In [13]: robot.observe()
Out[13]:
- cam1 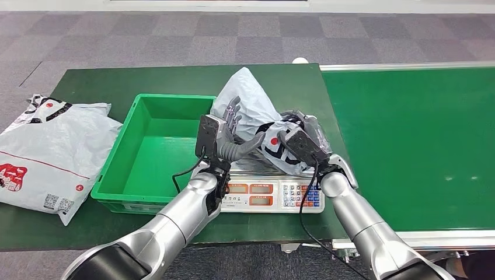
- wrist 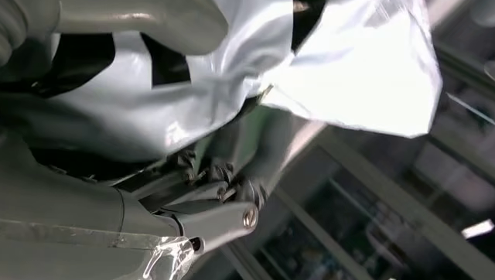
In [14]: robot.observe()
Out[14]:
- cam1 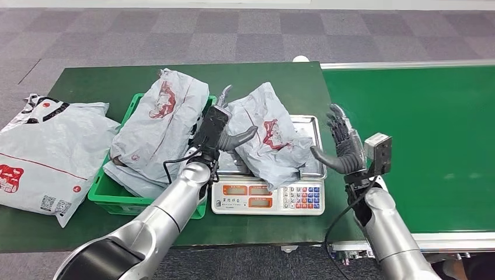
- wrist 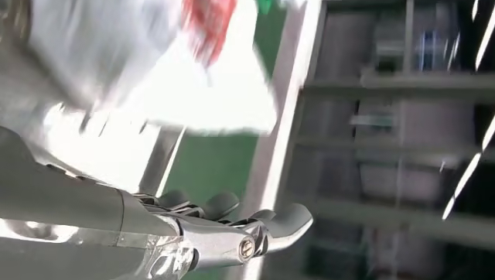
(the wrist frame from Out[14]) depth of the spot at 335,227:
2.5 m
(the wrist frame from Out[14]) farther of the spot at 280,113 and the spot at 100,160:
The spot at 280,113
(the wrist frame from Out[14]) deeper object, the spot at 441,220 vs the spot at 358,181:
The spot at 358,181
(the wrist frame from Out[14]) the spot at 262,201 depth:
2.4 m
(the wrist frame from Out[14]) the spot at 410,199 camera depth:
2.4 m
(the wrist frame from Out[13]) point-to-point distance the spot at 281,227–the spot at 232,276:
0.5 m
